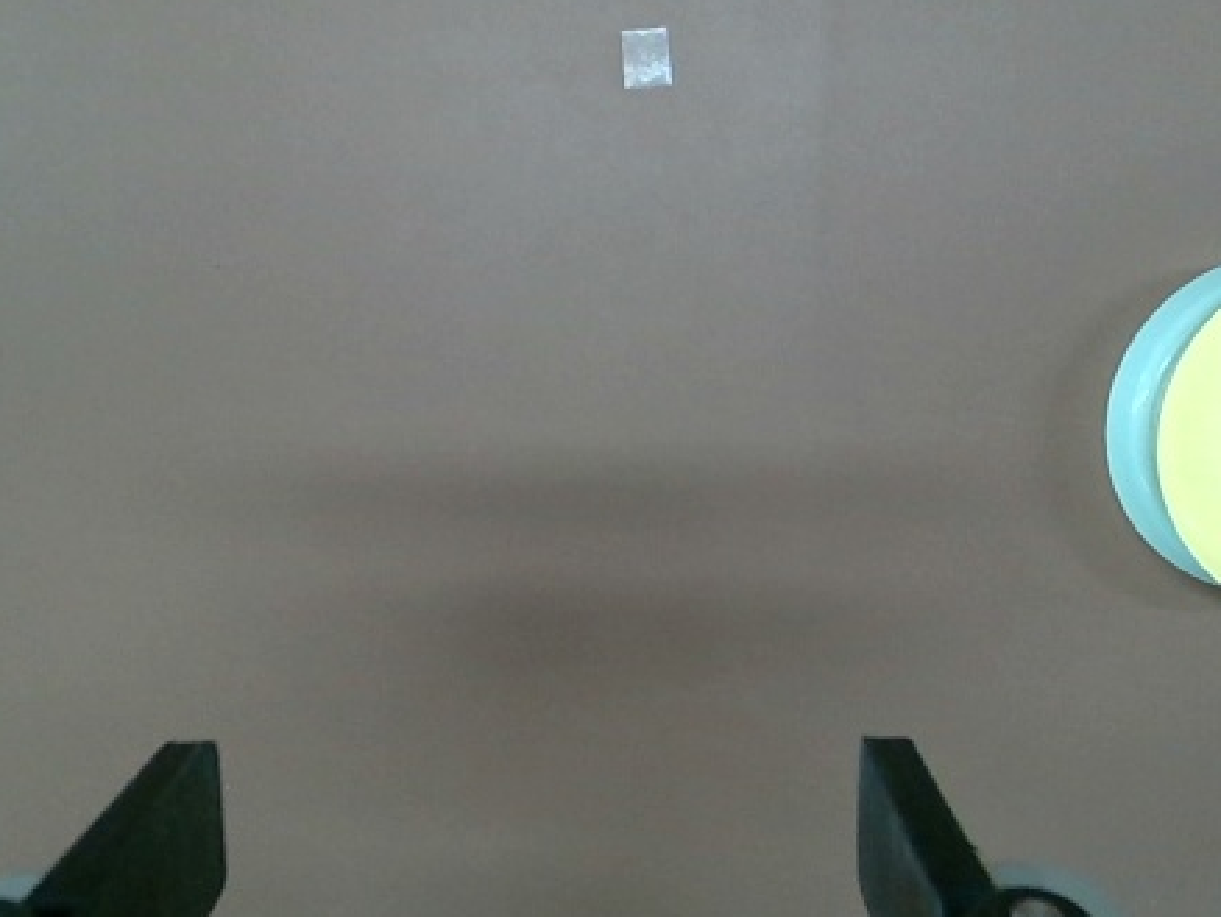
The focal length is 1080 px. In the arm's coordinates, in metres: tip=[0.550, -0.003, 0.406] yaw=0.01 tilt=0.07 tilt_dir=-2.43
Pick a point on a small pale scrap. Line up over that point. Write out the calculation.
Small pale scrap: at (645, 48)
Spot straight below the gripper: (630, 370)
Gap right in the picture ≈ 0.011 m
Gap up in the picture ≈ 0.165 m
Picture right, in the arm's axes = (cos(yaw), sin(yaw)) = (cos(0.01), sin(0.01)) = (1.000, 0.010)
Picture up, in the arm's axes = (-sin(yaw), cos(yaw)) = (-0.010, 1.000)
Move = gap right × picture right + gap up × picture up = 0.011 × (1.000, 0.010) + 0.165 × (-0.010, 1.000) = (0.009, 0.165) m
Target = tip + move = (0.550, -0.003) + (0.009, 0.165) = (0.559, 0.162) m
Distance to move = √(0.009² + 0.165²) = 0.165 m
Lined up before the move (within 0.02 m)? 0.165 ≥ 0.02, so no
